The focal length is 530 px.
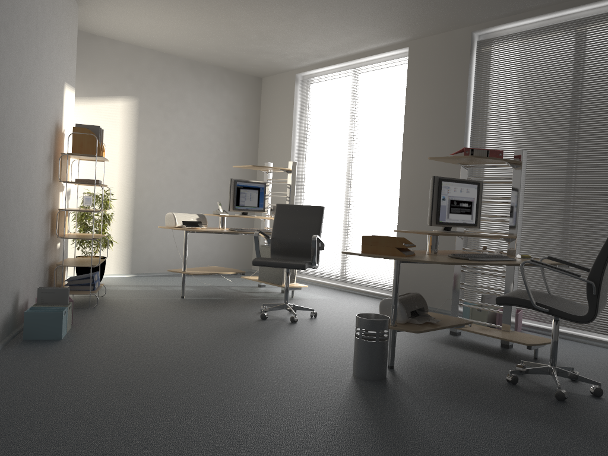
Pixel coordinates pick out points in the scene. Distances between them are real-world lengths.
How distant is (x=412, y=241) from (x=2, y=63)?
13.9 feet

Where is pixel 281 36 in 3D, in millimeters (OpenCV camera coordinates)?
(-265, -2220, 6104)

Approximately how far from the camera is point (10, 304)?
3.61 metres

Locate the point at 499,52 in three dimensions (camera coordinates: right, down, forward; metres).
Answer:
(1.95, -1.75, 5.25)

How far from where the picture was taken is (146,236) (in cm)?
704

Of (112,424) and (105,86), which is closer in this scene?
(112,424)

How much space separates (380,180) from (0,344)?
14.7 feet

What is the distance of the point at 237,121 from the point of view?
7.87 m

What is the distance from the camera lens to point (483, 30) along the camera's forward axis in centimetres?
536

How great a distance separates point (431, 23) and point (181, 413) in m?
4.59

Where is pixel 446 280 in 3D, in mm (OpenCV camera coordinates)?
(1506, 556, 5575)

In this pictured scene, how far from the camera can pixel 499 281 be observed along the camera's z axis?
205 inches

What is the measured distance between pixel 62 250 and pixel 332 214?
3.31 meters

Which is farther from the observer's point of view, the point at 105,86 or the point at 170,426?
the point at 105,86

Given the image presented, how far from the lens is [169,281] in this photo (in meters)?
6.62

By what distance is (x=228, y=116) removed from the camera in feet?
25.5

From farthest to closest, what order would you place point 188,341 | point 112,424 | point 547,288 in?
point 188,341, point 547,288, point 112,424

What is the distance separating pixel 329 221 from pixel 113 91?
3.22m

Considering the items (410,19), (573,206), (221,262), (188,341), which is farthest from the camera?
(221,262)

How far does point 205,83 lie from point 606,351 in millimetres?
5865

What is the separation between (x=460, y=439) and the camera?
7.83 feet

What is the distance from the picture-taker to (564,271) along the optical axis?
9.73ft

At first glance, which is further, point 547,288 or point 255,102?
point 255,102
